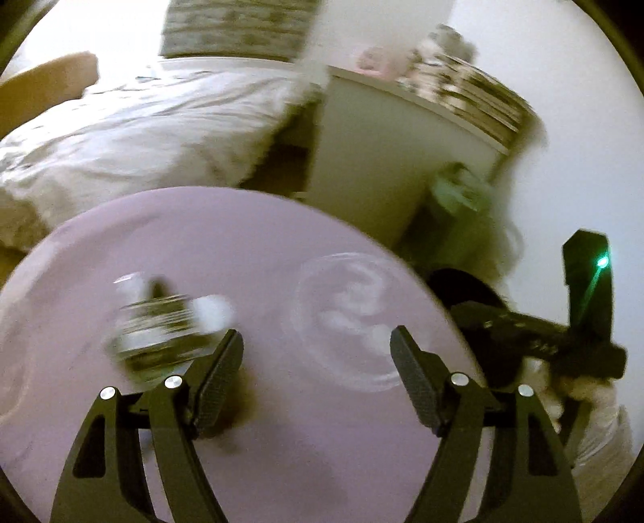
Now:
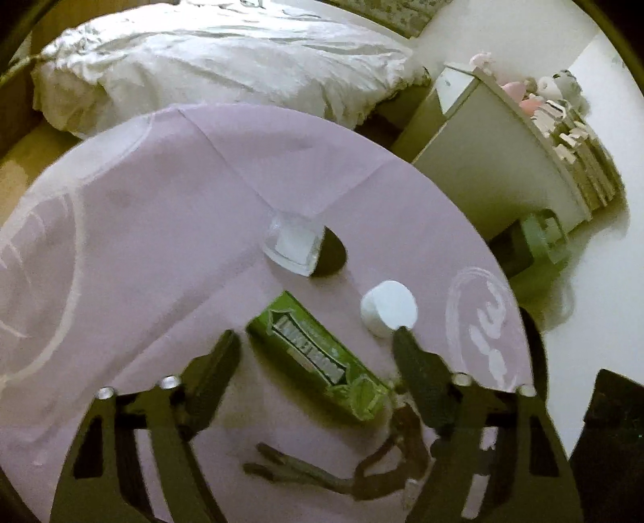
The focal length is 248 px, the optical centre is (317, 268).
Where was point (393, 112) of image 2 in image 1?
[296, 135]
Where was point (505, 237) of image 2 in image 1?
[423, 208]
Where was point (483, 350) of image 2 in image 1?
[351, 330]
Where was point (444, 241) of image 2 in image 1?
[284, 245]
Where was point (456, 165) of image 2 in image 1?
[347, 164]
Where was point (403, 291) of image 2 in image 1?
[212, 303]
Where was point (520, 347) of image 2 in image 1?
[425, 311]
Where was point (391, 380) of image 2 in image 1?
hidden
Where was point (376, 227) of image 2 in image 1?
[203, 260]
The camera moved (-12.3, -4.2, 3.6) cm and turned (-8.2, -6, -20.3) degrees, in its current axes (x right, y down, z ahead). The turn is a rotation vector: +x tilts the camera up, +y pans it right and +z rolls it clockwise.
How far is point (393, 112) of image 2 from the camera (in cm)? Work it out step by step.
Same point in image 1: (296, 135)
Lens distortion: too large to triangulate
Estimated depth ≈ 142.0 cm
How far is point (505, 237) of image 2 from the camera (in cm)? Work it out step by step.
Same point in image 1: (423, 208)
Lens distortion: too large to triangulate
Estimated depth ≈ 56.8 cm
